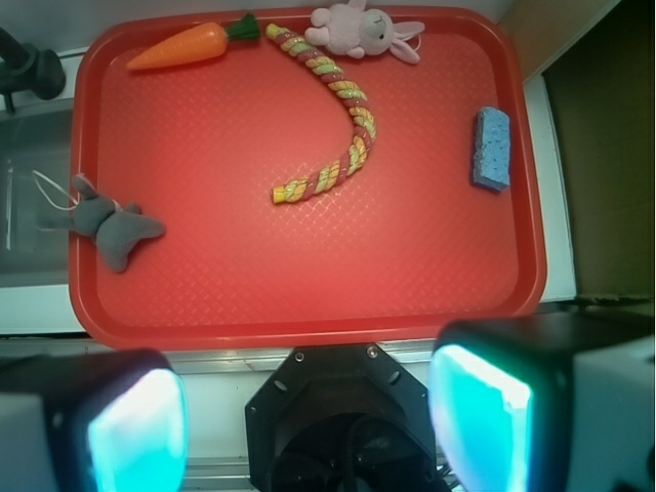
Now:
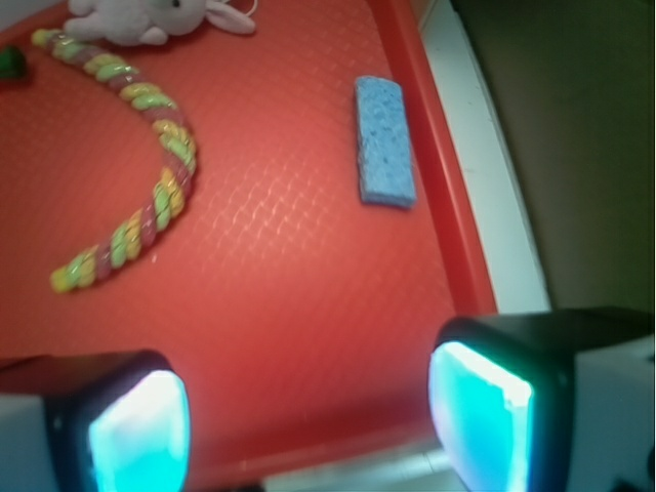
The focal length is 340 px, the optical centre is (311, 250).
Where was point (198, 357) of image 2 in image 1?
[356, 259]
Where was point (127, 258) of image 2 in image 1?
[324, 189]
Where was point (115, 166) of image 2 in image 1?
[320, 130]
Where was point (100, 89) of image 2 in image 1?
[312, 78]
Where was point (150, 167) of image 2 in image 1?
[343, 135]
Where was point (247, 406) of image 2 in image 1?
[382, 296]
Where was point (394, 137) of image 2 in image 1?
[501, 147]
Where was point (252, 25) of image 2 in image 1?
[418, 58]
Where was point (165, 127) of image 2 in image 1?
[363, 112]
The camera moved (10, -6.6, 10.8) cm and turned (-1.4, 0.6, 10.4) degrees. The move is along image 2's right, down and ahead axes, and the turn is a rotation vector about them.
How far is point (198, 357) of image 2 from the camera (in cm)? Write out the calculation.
Match in image 1: (356, 259)
Lens distortion: small
Without the rotation = (356, 259) rotated by (1.4, -0.6, -10.4) degrees = (353, 243)
Parallax in x = 353 - 198 = 155 px
Pixels from centre = 353 - 311 = 42 px
Depth = (focal length × move right - pixels from centre × move ahead) / parallax = (340 × 10 - 42 × 10.8) / 155 = (3400 - 453.6) / 155 = 2946.4 / 155 = 19.0 cm
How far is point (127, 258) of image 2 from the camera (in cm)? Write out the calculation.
Match in image 1: (324, 189)
Lens distortion: small
Without the rotation = (324, 189) rotated by (1.4, -0.6, -10.4) degrees = (308, 179)
Parallax in x = 308 - 127 = 181 px
Pixels from centre = 308 - 311 = -3 px
Depth = (focal length × move right - pixels from centre × move ahead) / parallax = (340 × 10 - (-3) × 10.8) / 181 = (3400 - (-32.4)) / 181 = 3432.4 / 181 = 19.0 cm
